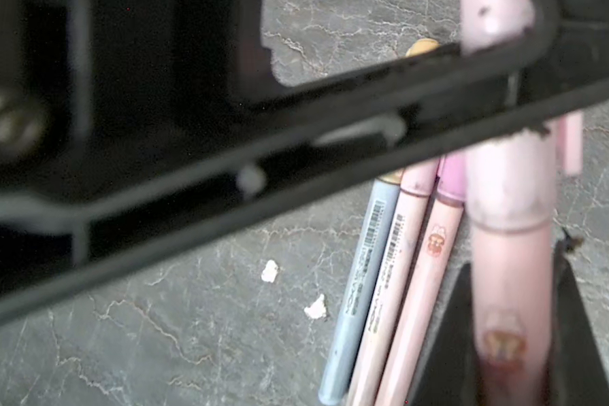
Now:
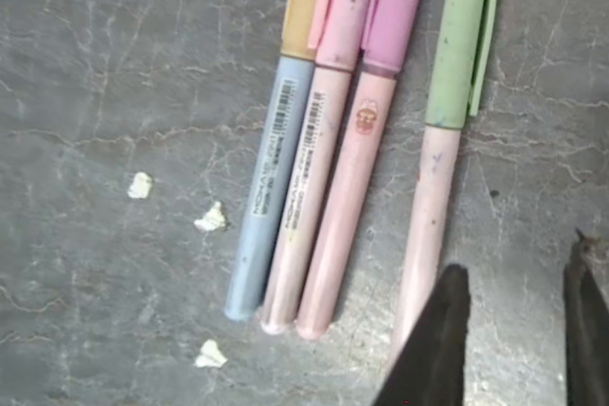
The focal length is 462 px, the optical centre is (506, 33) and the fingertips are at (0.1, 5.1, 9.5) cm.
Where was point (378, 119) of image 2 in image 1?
[446, 243]
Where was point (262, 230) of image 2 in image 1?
[351, 328]
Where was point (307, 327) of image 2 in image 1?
out of view
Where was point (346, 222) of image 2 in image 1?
[415, 334]
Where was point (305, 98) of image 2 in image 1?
[390, 217]
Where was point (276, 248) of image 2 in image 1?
[360, 347]
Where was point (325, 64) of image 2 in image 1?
[407, 190]
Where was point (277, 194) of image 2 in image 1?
[364, 299]
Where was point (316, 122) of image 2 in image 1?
[397, 240]
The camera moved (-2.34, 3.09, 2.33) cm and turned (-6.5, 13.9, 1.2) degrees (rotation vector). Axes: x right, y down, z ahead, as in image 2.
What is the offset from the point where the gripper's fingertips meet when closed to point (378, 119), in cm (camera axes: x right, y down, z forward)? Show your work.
Same point in image 1: (446, 243)
Lens distortion: small, but non-square pixels can throw off triangulation
Depth: about 15.4 cm
Right of the camera: about -4.3 cm
Down from the camera: about 2.7 cm
From the fingertips = (right, down, depth) - fingertips = (-4.3, 2.7, 15.4) - (0.1, 5.1, 9.5) = (-4.4, -2.4, 5.9) cm
Between the fingers? no
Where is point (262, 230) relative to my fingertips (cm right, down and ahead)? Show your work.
Same point in image 1: (351, 328)
Lens distortion: small, but non-square pixels can throw off triangulation
Depth: about 15.1 cm
Right of the camera: about -8.0 cm
Down from the camera: about 6.0 cm
From the fingertips = (right, down, depth) - fingertips = (-8.0, 6.0, 15.1) - (0.1, 5.1, 9.5) = (-8.1, 0.9, 5.6) cm
Between the fingers? no
